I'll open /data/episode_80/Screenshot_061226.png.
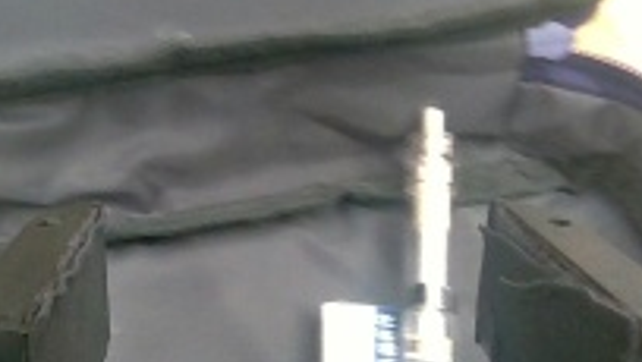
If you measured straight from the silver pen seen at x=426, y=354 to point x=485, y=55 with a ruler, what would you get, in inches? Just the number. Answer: 3.2
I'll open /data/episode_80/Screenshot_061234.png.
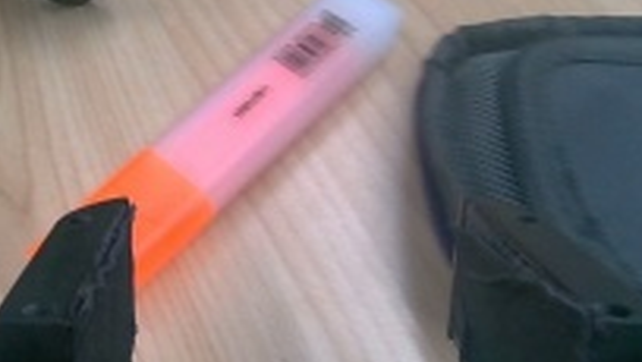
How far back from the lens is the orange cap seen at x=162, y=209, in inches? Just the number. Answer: 6.2
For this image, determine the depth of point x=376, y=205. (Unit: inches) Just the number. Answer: 7.0
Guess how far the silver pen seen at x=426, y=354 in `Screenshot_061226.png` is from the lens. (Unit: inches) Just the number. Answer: 6.0
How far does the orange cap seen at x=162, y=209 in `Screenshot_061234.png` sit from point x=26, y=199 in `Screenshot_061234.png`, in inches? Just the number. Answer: 1.7
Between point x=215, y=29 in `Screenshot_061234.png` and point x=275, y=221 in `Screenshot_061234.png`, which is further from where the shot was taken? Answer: point x=215, y=29 in `Screenshot_061234.png`
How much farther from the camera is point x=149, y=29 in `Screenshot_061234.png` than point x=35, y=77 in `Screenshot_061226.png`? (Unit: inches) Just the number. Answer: 2.0
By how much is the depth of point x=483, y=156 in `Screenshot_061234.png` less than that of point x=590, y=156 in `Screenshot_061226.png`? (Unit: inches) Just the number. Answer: 1.5
